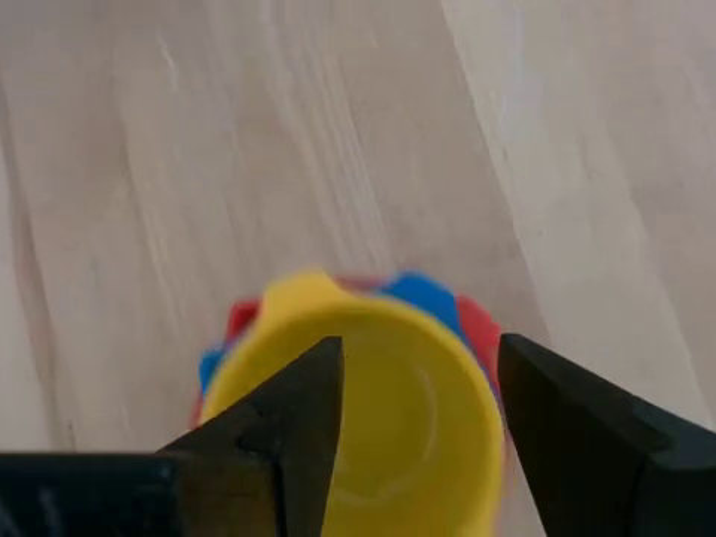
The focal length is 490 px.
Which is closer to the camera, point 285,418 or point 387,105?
point 285,418

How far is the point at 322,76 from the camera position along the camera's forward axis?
0.199 meters

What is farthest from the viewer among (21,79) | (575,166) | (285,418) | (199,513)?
(21,79)

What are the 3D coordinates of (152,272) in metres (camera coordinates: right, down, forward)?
(-0.082, 0.001, 0.195)

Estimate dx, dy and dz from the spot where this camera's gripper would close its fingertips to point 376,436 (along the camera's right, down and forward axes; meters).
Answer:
(-0.007, 0.033, 0.044)

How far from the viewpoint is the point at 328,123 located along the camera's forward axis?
196 mm

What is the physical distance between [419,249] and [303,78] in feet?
0.280

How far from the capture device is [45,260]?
0.199 metres

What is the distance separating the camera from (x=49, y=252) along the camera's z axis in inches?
7.83

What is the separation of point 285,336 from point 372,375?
35mm

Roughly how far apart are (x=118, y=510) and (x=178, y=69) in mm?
204

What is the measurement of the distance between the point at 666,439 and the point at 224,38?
20.9 cm

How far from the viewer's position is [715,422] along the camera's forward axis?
17.3 centimetres

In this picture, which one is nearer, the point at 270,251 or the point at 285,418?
the point at 285,418

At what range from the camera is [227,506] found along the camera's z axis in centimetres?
4.4

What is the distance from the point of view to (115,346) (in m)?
0.192

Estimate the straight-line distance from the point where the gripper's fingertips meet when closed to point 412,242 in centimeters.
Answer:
8.5

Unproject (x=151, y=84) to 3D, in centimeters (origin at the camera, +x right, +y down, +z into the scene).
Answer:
(-8.6, -7.7, 20.4)

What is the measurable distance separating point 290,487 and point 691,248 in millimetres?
183

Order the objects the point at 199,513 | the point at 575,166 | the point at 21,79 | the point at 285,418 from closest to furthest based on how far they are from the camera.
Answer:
the point at 199,513, the point at 285,418, the point at 575,166, the point at 21,79

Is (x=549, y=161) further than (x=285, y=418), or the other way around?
(x=549, y=161)

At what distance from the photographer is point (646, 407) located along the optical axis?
0.069 meters

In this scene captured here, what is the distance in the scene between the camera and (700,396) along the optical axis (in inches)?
6.85

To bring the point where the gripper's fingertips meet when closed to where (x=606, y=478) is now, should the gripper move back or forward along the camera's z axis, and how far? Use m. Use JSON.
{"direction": "back", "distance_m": 0.045}

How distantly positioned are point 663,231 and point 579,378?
134 millimetres

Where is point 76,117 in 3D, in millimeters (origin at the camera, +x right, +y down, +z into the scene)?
(-118, -63, 205)

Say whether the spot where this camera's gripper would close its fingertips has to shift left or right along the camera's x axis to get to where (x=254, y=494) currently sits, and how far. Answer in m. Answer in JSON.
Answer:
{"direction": "left", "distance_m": 0.024}
